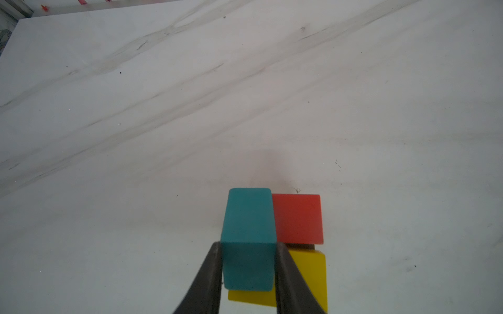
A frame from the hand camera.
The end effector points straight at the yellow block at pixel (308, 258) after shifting 3.8 cm to the right and 1.9 cm down.
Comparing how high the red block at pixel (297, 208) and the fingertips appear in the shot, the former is higher.
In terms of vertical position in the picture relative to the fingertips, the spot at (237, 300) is further down.
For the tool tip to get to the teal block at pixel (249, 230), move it 0.1 cm to the right, 0.8 cm up and 0.7 cm forward.
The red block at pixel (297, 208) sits 4.6 cm from the gripper's fingertips.
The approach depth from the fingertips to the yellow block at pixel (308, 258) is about 1.0 cm.
